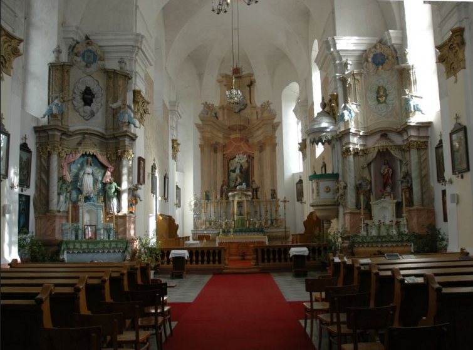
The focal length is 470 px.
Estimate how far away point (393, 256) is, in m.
7.410
